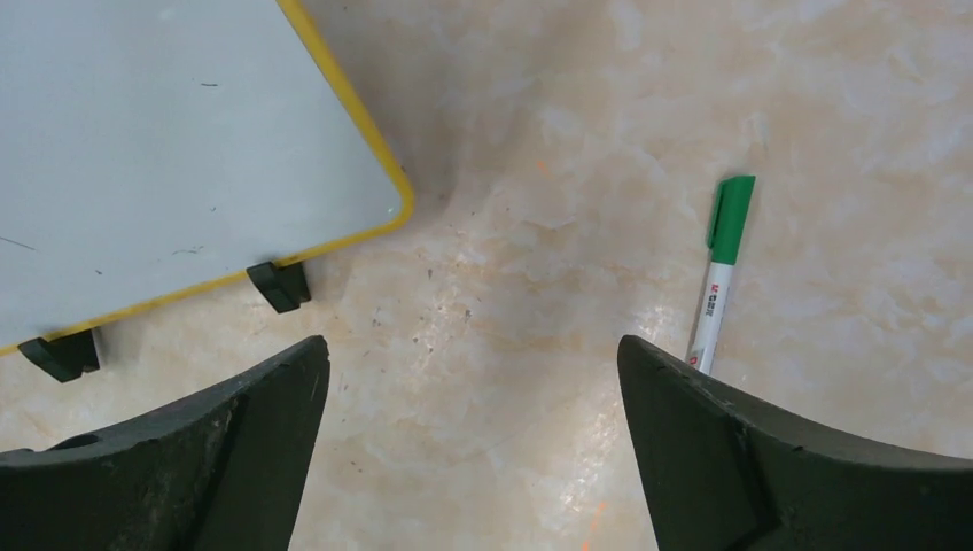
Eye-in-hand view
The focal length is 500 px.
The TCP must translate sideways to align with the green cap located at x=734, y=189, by 11.9 cm right.
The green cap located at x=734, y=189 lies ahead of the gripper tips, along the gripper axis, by 9.8 cm.
